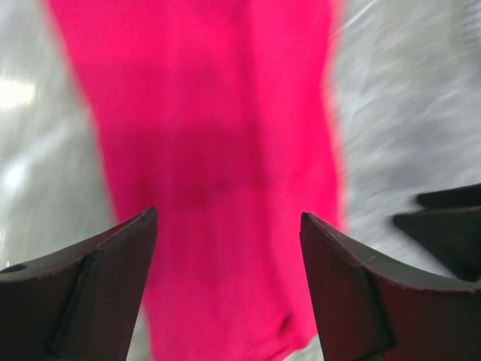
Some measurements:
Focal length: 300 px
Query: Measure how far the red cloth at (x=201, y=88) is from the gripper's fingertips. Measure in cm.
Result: 10.7 centimetres.
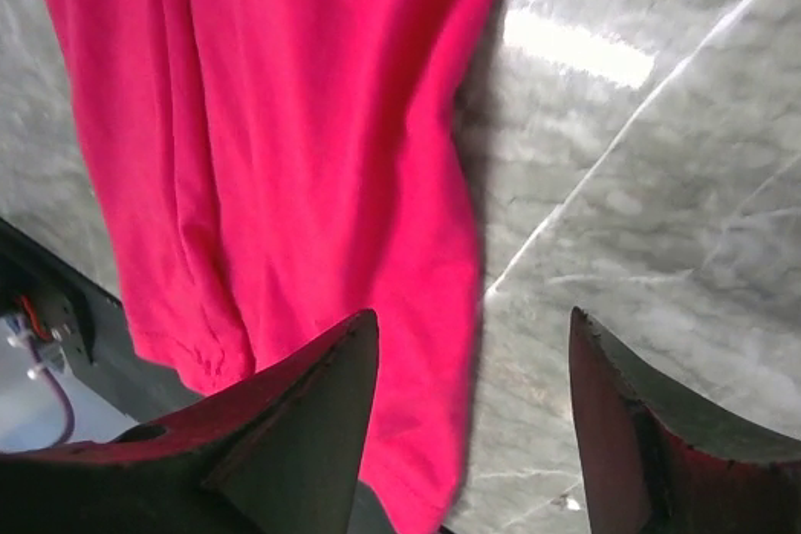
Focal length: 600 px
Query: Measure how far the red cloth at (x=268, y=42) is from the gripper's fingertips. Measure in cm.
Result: 10.9 centimetres.
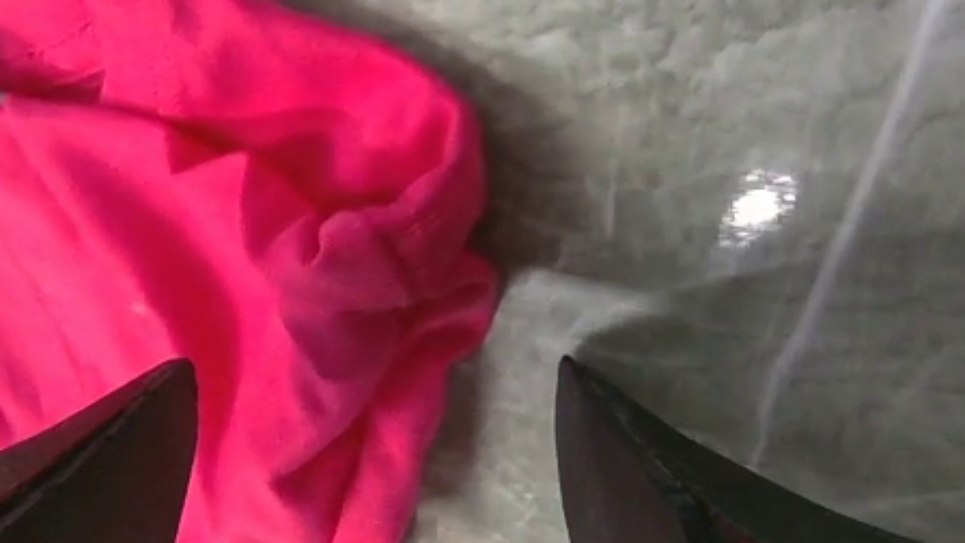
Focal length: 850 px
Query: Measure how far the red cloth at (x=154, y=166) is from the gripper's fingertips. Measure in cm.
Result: 6.4 centimetres.
